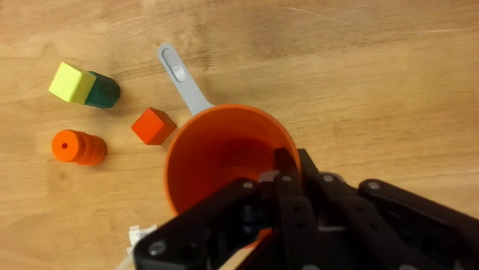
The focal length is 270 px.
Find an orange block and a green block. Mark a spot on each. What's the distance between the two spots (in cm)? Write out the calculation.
Orange block: at (153, 126), depth ≈ 30.0 cm
Green block: at (103, 91), depth ≈ 31.7 cm
Gap across the image ≈ 7.6 cm
Depth gap = 31.7 − 30.0 = 1.7 cm
Distance = √(gap across the image² + depth gap²) = √(7.6² + 1.7²) = 7.8 cm
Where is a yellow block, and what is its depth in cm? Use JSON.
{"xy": [72, 83], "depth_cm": 28.2}
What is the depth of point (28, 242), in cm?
36.1
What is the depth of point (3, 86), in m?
0.376
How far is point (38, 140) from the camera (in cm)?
36.4
